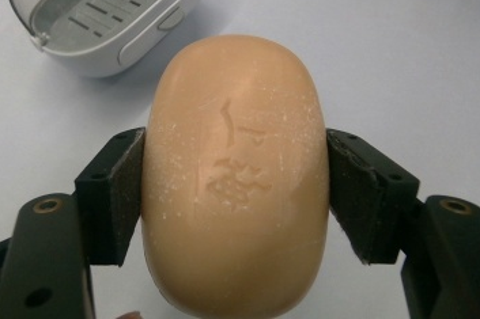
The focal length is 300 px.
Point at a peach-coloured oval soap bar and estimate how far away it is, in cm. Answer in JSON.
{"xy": [235, 209], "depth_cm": 7.5}
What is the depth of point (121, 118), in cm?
21.0
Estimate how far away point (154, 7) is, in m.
0.181
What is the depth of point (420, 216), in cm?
6.8
